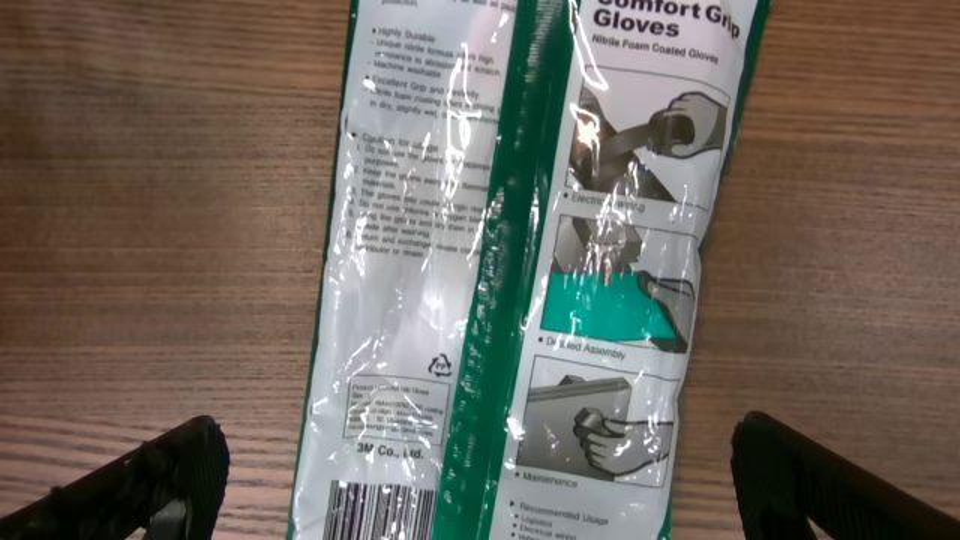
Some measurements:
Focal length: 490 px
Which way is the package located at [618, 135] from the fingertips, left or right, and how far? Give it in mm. 44 to the right
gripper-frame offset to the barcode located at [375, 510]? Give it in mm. 35 to the left, 75 down, 42 forward
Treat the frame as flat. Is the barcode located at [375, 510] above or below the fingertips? Below
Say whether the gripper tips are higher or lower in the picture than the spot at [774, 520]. Higher
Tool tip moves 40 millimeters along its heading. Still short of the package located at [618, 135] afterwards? Yes
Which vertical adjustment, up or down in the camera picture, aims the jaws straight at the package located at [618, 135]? up
